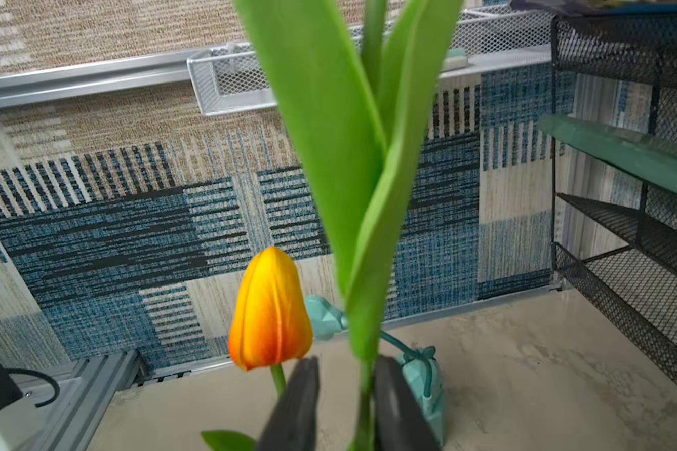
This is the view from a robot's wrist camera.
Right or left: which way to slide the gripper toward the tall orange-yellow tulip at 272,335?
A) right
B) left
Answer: B
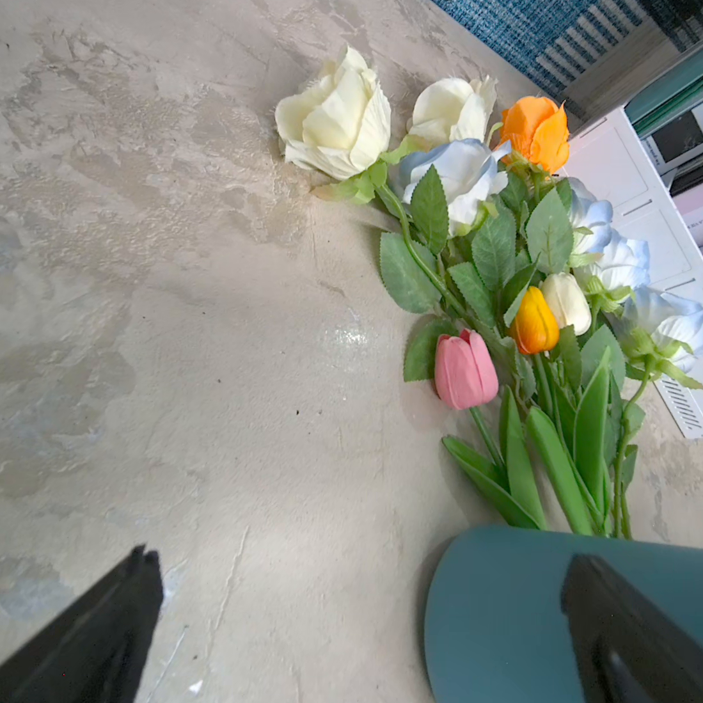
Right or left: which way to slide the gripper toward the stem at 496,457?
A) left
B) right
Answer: B
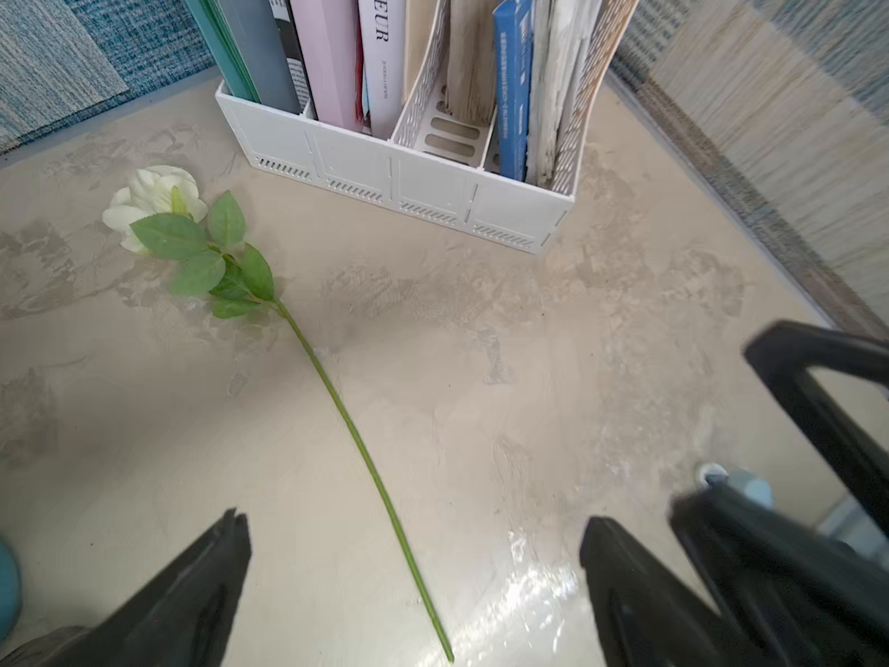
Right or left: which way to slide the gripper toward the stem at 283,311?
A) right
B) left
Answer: B
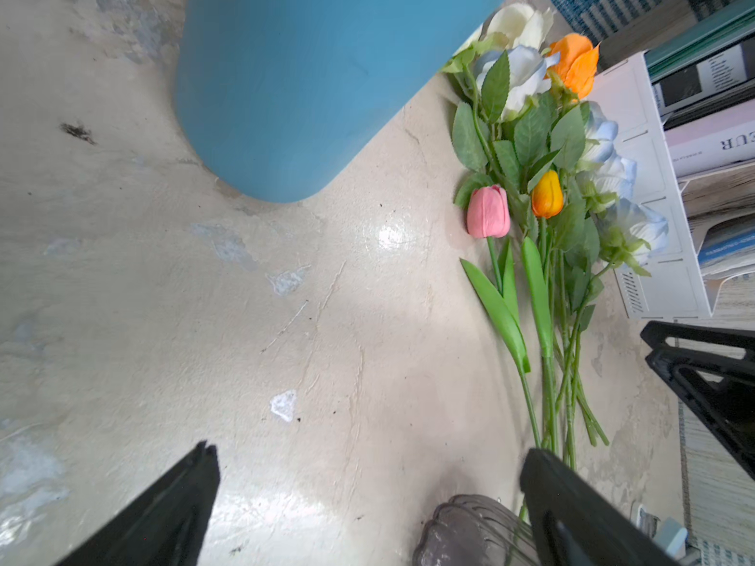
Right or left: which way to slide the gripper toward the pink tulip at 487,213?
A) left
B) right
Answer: B
